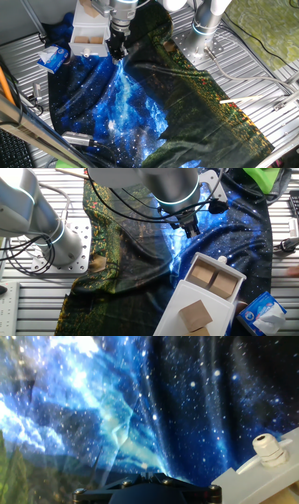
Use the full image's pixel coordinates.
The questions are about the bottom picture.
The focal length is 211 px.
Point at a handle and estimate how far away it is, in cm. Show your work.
Location: (267, 448)
Opposite edges: (262, 434), (278, 464)
Apparent size = √((278 - 262)² + (464 - 434)²) = 34 px
True size ≈ 3.8 cm
Distance = focal length · true size / apparent size = 211 · 3.8 / 34 = 23.6 cm
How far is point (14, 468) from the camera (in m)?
0.437
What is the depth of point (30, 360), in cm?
41.4
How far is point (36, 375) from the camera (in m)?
0.416
